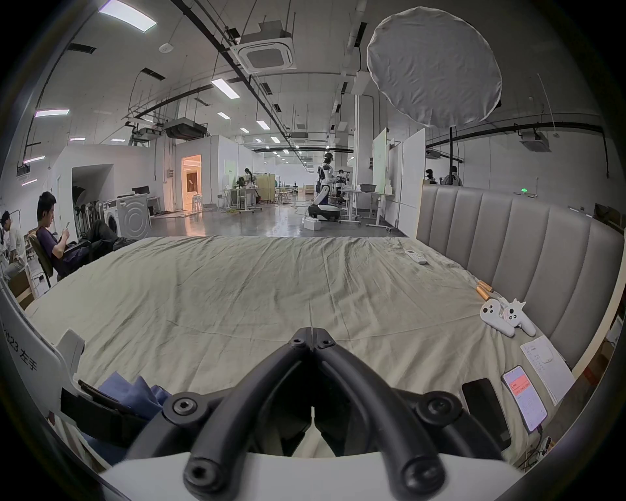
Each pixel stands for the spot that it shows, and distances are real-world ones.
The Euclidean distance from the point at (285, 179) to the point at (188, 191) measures 4124 millimeters.
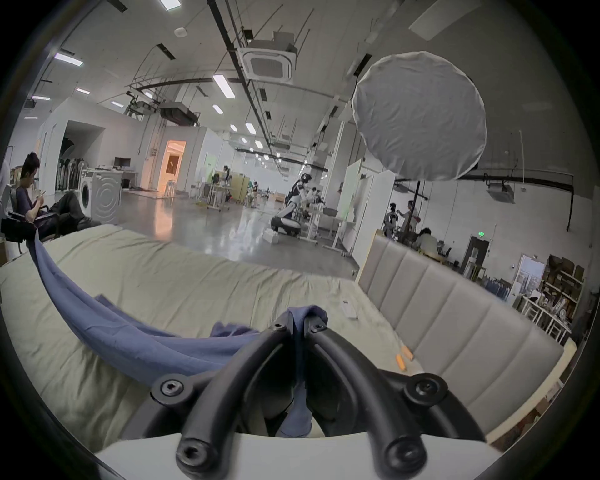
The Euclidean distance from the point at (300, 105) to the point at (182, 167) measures 5210 millimeters.
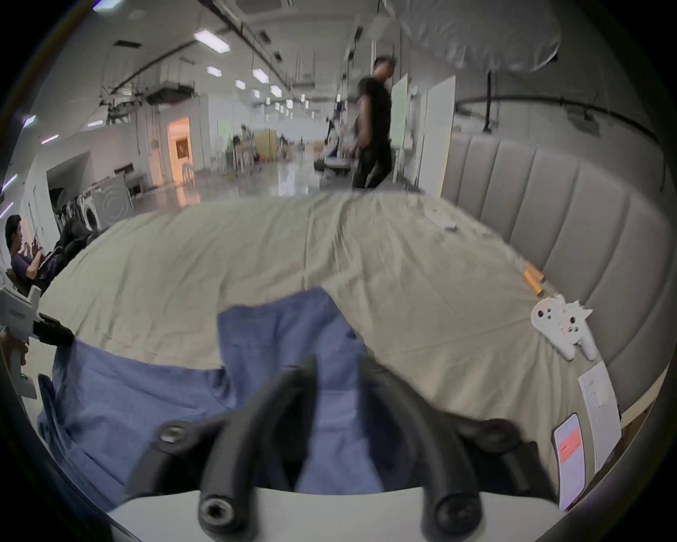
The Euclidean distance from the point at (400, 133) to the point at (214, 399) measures 3842 millimeters.
